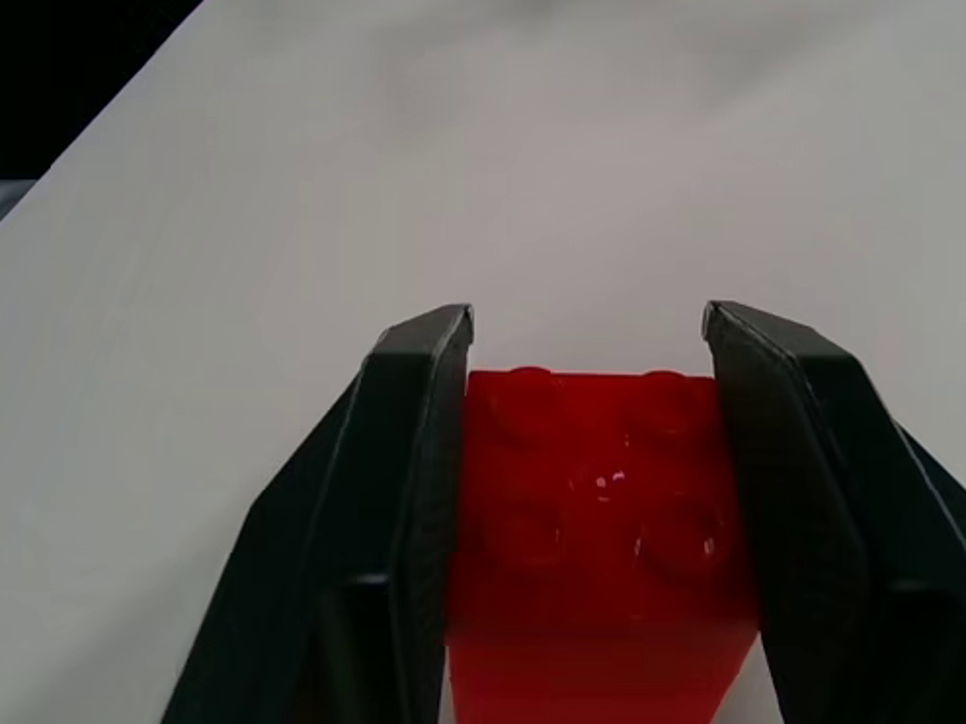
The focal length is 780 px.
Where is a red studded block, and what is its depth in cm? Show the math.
Pixel: (603, 617)
Edge pixels: (457, 554), (744, 554)
Span in the image = 744 - 457 = 287 px
Real span ≈ 2.9 cm
Depth = focal length · real span / span in the image = 780 · 2.9 / 287 = 7.9 cm
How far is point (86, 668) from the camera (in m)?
0.106
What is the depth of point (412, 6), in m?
0.247
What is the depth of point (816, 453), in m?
0.065
